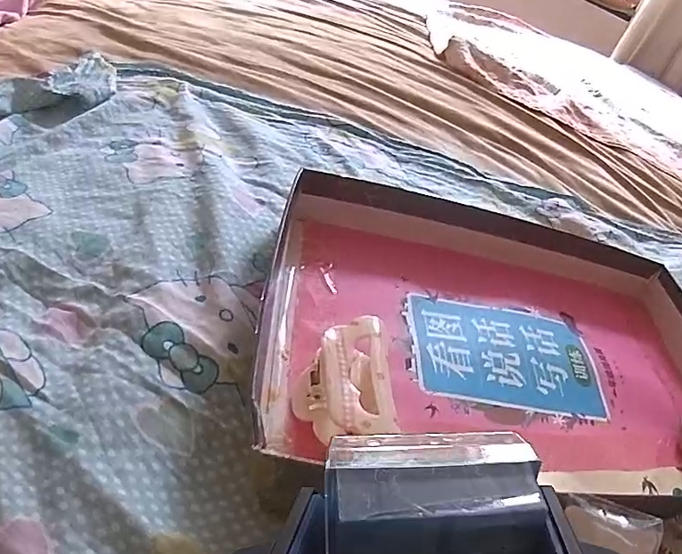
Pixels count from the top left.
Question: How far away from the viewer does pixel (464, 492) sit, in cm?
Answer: Around 10 centimeters.

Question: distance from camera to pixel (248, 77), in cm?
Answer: Around 59 centimeters.

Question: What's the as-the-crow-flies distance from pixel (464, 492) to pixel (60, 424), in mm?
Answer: Around 184 millimeters.

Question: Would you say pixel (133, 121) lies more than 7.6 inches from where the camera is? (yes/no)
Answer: Yes.

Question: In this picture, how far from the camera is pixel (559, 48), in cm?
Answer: Around 138 centimeters.

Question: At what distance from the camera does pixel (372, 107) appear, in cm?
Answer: Around 60 centimeters.

